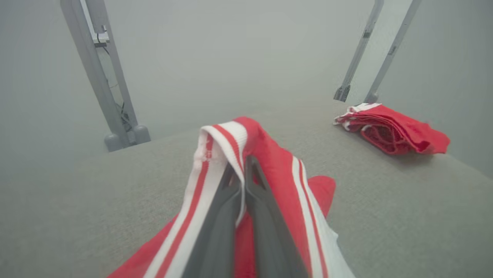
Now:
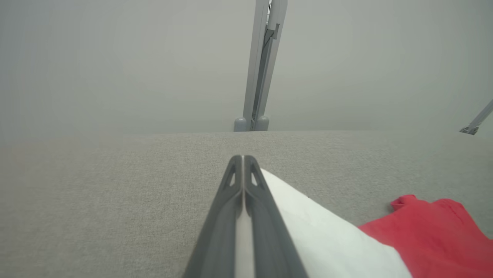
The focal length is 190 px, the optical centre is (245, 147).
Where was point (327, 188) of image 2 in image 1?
[125, 218]
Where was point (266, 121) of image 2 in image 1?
[144, 129]
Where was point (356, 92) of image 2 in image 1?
[228, 80]
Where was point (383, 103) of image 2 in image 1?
[259, 84]
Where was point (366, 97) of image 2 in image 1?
[239, 83]
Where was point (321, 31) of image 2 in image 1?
[159, 25]
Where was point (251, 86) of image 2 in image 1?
[103, 99]
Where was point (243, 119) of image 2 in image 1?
[114, 135]
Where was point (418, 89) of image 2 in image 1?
[285, 65]
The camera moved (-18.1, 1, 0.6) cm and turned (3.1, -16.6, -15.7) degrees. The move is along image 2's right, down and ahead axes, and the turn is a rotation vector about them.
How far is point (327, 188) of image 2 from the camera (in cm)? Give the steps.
Same point in image 1: (125, 218)
Lens distortion: small
Without the rotation = (125, 218) rotated by (-3.1, 16.6, 15.7) degrees = (176, 195)
Shift in x = 176 - 327 = -151 px
Pixels from centre = 176 - 245 = -69 px
Depth = (focal length · move right - pixels from centre · move ahead) / shift = (190 · (-18.1) - (-69) · 0.6) / (-151) = (-3439 - (-41.4)) / (-151) = -3397.6 / (-151) = 22.5 cm
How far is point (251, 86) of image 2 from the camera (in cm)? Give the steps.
Same point in image 1: (103, 99)
Lens distortion: small
Without the rotation = (103, 99) rotated by (-3.1, 16.6, 15.7) degrees = (189, 91)
Shift in x = 189 - 251 = -62 px
Pixels from centre = 189 - 245 = -56 px
Depth = (focal length · move right - pixels from centre · move ahead) / shift = (190 · (-18.1) - (-56) · 0.6) / (-62) = (-3439 - (-33.6)) / (-62) = -3405.4 / (-62) = 54.9 cm
